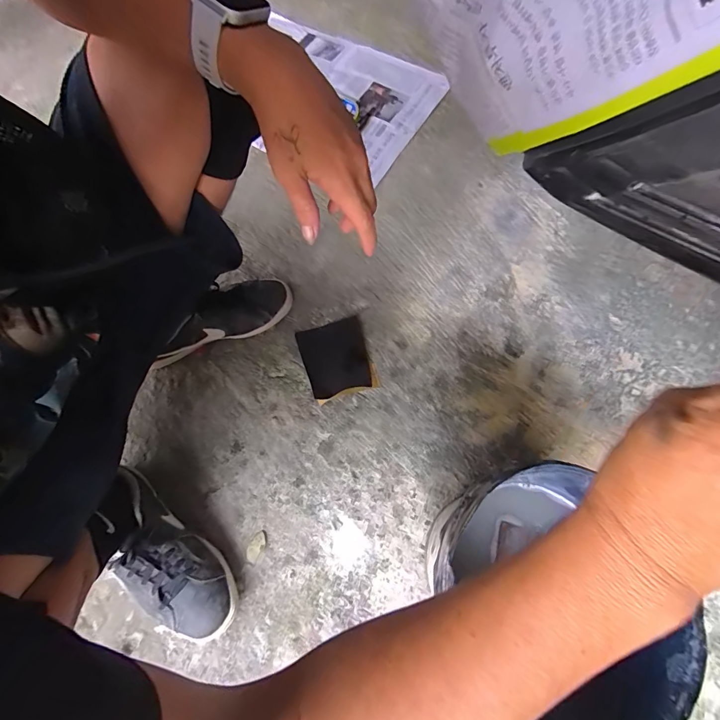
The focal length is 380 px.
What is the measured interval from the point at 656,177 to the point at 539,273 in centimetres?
57.0

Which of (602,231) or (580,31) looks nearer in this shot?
(580,31)

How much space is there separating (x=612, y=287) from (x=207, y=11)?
0.72 m

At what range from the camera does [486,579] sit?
0.20m

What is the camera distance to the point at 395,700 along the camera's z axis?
0.606 ft

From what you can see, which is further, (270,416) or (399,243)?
(399,243)

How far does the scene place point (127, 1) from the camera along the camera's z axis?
28.6 centimetres

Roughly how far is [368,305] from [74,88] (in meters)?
0.47

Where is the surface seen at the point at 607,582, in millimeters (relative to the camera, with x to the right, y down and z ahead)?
(114, 103, 176)

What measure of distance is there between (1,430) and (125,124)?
11.42 inches

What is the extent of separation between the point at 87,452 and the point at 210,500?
24.9 centimetres

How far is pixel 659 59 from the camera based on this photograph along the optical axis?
5.87 inches

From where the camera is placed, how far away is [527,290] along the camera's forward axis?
0.69 m

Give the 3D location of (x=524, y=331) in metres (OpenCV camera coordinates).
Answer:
(0.288, -0.050, 0.669)

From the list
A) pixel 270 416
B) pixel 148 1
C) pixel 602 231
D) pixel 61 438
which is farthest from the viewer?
pixel 602 231

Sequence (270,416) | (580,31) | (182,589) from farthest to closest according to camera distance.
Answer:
(270,416), (182,589), (580,31)

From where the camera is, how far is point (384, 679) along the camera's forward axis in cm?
19.2

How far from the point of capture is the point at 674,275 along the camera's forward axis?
0.69m

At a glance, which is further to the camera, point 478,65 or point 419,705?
point 478,65

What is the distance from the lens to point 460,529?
359 mm

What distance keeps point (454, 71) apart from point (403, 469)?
500mm

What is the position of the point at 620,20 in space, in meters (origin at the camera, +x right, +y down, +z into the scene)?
(0.104, -0.135, 0.152)

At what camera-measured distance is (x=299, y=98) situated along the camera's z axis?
28.8 cm
